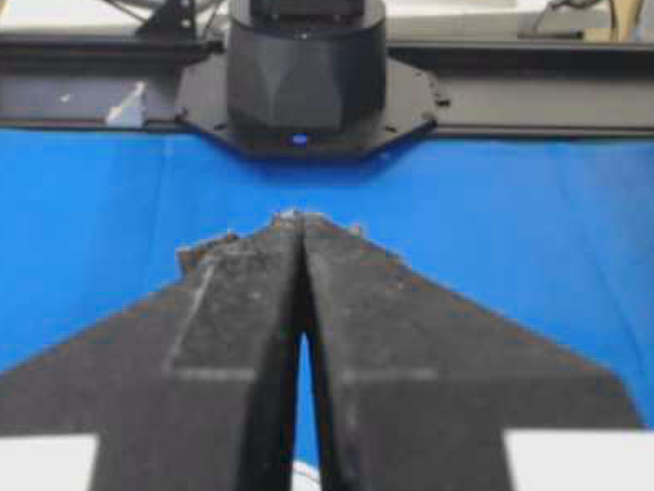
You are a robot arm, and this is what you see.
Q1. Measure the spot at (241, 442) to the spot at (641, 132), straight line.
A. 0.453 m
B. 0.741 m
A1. B

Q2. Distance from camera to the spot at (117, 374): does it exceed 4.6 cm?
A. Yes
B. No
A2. A

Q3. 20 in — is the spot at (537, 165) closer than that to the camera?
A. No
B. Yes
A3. A

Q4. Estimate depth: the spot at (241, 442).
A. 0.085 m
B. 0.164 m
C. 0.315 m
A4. A

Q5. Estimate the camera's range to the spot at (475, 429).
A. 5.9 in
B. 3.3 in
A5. B

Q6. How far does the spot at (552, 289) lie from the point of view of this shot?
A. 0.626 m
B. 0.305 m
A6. A

